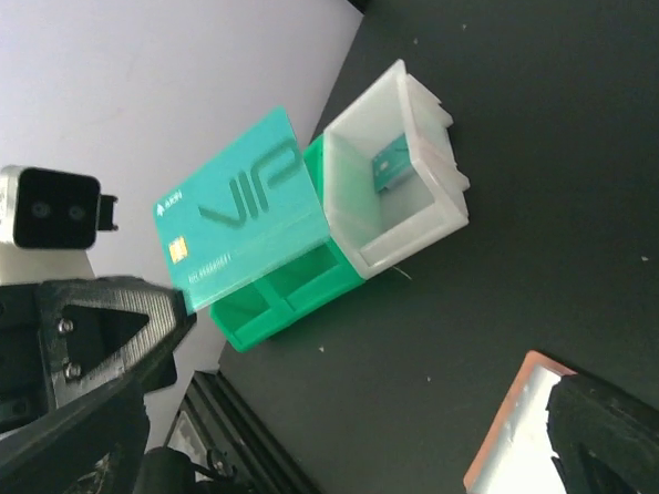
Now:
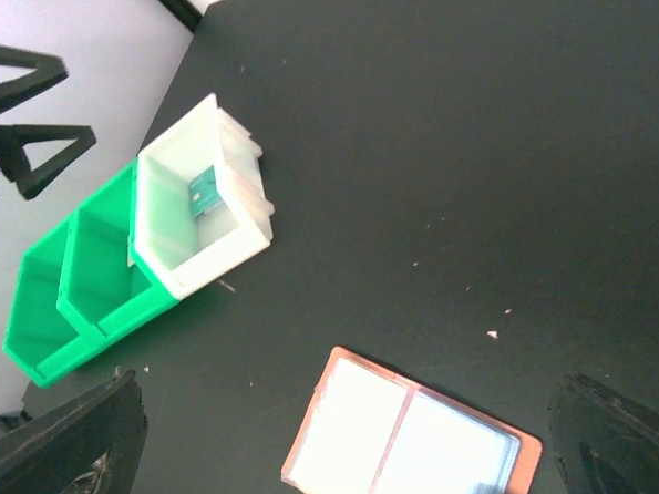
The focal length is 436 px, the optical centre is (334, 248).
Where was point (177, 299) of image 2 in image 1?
[364, 278]
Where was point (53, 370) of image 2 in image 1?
[248, 337]
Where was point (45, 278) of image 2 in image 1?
hidden
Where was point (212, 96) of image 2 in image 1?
[399, 63]
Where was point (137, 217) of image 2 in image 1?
[323, 196]
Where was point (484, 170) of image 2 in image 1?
out of view
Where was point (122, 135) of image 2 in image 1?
[303, 116]
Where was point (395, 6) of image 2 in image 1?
out of view
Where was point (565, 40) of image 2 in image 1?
out of view
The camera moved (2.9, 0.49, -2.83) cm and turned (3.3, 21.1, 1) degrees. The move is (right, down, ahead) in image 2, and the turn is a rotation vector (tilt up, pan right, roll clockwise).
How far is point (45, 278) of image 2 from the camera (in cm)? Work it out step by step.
Match in image 1: hidden, so can't triangulate
Depth by eye ≈ 57.0 cm
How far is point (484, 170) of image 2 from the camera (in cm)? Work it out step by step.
Match in image 1: out of view, so can't triangulate
Depth by eye ≈ 33.6 cm
